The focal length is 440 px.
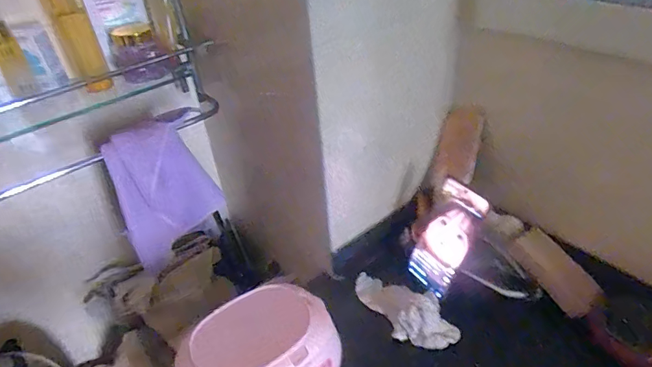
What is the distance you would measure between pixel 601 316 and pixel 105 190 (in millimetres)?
723

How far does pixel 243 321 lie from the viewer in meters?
0.459

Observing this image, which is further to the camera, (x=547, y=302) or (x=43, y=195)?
(x=43, y=195)

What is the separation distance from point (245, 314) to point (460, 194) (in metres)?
0.321

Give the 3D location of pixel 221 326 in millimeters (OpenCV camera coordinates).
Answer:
(-108, 149, 456)

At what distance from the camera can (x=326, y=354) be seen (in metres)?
0.453

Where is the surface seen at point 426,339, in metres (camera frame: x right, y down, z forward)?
(0.128, 0.198, 0.555)

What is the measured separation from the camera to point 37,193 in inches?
25.65

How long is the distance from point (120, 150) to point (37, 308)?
0.364 meters

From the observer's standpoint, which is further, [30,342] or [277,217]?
[277,217]

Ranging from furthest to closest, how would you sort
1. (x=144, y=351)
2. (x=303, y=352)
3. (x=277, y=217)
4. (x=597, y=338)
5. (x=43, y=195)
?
(x=277, y=217), (x=144, y=351), (x=43, y=195), (x=597, y=338), (x=303, y=352)

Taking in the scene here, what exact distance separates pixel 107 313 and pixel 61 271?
11.6cm

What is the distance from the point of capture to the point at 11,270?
70.7 centimetres

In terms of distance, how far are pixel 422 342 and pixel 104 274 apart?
1.860ft

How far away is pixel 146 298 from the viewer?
0.821 metres

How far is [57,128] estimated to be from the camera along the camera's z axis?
56.1 cm

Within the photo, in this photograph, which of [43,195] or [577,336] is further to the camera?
[43,195]

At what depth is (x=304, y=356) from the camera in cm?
43.2

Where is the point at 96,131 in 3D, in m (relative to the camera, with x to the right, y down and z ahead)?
(-0.296, -0.067, 0.565)

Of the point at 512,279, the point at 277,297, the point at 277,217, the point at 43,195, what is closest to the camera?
the point at 277,297

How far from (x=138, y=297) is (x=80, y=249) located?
0.464ft

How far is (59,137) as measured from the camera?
0.579 m

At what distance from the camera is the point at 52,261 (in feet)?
2.410
